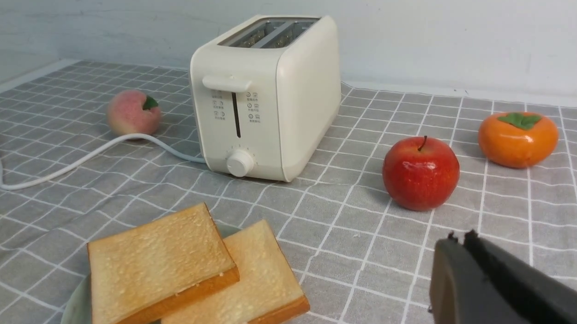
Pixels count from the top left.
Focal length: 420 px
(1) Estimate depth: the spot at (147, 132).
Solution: 64.9 cm.
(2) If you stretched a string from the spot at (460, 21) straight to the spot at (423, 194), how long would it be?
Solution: 37.8 cm.
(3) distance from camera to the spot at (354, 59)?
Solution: 78.2 cm.
